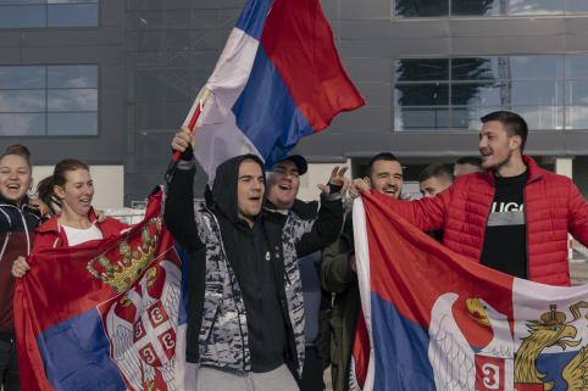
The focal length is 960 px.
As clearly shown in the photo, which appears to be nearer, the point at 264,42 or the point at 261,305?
the point at 261,305

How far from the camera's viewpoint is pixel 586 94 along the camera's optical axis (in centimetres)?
3931

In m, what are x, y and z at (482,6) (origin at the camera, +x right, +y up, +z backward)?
(7.50, 7.55, -39.24)

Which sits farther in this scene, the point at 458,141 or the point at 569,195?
the point at 458,141

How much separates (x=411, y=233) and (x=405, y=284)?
29 centimetres

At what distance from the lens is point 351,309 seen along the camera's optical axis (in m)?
5.38

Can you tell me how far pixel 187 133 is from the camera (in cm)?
446

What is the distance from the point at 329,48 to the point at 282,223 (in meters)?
1.41

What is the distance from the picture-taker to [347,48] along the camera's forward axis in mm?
39491

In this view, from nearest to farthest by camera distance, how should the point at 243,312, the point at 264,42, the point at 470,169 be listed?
1. the point at 243,312
2. the point at 264,42
3. the point at 470,169

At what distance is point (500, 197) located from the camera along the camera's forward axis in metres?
5.29

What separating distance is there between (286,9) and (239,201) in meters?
1.51

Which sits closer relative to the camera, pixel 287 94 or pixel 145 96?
pixel 287 94

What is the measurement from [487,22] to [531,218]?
35.4m

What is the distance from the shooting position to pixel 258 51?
5500 mm

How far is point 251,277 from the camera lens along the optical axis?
184 inches

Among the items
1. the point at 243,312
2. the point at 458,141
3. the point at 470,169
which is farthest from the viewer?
the point at 458,141

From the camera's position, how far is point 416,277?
17.0 feet

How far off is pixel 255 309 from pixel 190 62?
3712cm

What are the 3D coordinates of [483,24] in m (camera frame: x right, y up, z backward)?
(7.55, 6.82, -39.26)

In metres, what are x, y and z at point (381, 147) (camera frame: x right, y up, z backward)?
(3.55, 1.94, -39.84)

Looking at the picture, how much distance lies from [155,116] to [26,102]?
585 centimetres

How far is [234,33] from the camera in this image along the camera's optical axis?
531cm
